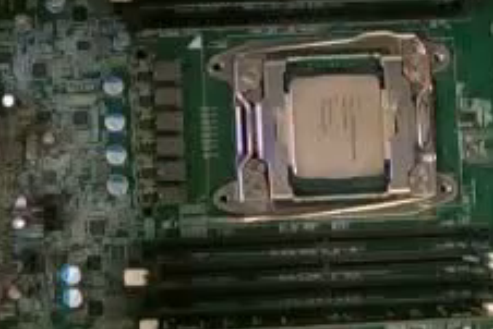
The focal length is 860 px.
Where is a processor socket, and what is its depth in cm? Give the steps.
Pixel: (332, 114)
Endpoints: (236, 131), (432, 119)
Apparent span = sqrt((432 - 236)^2 + (131 - 119)^2) = 196 px
Physical span: about 8.2 cm
Depth = focal length * physical span / apparent span = 860 * 8.2 / 196 = 36.0 cm
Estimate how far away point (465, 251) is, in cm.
35.3
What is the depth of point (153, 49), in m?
0.364
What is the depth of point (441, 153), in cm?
35.9
